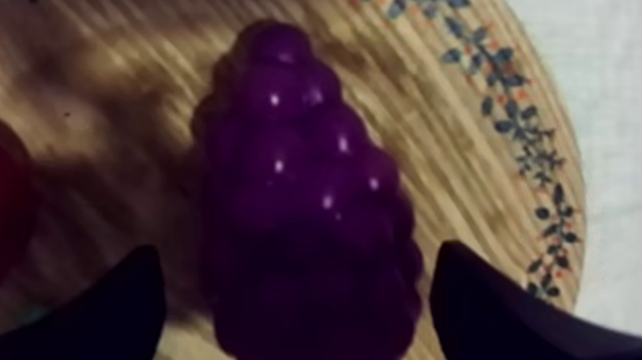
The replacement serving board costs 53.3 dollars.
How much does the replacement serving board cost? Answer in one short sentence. The replacement serving board costs 53.3 dollars.
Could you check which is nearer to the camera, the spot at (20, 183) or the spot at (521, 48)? spot at (20, 183)
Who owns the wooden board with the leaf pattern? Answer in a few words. Can't tell from the photo.
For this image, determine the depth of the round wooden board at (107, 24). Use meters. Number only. 0.150
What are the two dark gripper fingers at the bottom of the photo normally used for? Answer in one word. Gripping
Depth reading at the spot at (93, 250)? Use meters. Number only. 0.169
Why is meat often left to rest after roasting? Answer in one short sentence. Resting helps the meat keep its juices when it is cut.
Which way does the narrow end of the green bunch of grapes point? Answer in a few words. It's purple, not green; it points up.
